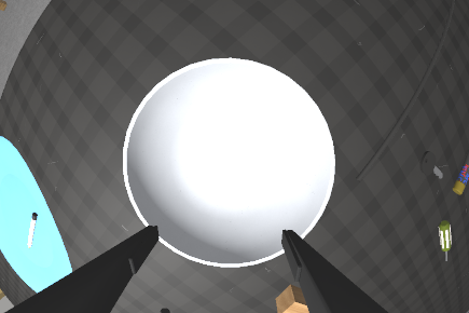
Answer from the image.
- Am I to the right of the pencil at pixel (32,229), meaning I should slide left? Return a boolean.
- true
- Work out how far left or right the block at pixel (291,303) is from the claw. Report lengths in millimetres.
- right: 60 mm
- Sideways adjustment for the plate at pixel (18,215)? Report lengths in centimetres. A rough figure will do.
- left: 31 cm
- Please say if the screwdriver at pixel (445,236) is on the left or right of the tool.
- right
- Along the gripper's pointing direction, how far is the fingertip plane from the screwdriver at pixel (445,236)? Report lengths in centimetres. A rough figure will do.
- 4 cm
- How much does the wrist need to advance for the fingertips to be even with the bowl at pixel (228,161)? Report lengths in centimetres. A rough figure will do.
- 5 cm
